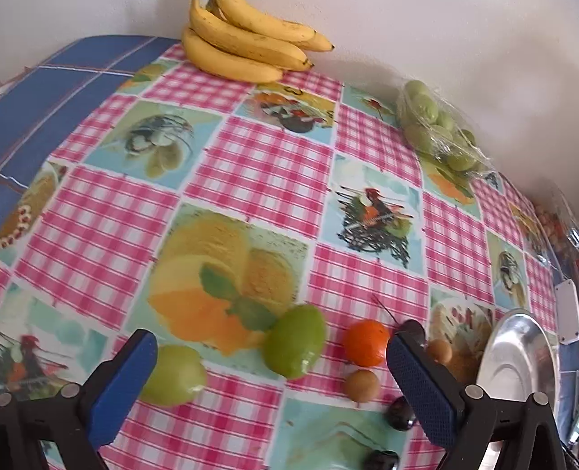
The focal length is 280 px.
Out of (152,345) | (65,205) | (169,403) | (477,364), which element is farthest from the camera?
(477,364)

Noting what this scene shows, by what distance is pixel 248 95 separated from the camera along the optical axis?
1.066 ft

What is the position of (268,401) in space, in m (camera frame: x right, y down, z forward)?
(-0.013, 0.114, 0.165)

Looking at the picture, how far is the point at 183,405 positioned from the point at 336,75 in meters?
0.490

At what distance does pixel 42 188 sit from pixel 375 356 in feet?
1.086

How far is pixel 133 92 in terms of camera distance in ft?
0.919

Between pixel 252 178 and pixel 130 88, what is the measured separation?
22.5 cm

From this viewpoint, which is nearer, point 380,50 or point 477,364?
point 477,364

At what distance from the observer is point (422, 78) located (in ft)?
1.251

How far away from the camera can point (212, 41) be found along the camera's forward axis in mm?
307

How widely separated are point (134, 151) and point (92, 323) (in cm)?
17.0

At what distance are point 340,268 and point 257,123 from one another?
0.607ft

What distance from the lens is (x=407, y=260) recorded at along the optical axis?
25.8 cm

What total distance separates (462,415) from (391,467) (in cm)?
14.8

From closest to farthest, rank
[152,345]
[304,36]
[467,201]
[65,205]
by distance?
[152,345], [65,205], [304,36], [467,201]

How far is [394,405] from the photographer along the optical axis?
173 mm

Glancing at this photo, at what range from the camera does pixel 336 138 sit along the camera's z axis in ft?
1.039

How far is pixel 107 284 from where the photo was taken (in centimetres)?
17.1

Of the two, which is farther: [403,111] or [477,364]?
[403,111]

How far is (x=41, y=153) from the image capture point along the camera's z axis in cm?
20.4

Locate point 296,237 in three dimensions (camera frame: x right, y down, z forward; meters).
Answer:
(0.006, 0.002, 0.236)

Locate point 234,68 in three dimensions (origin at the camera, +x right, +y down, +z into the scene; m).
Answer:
(-0.069, -0.226, 0.320)
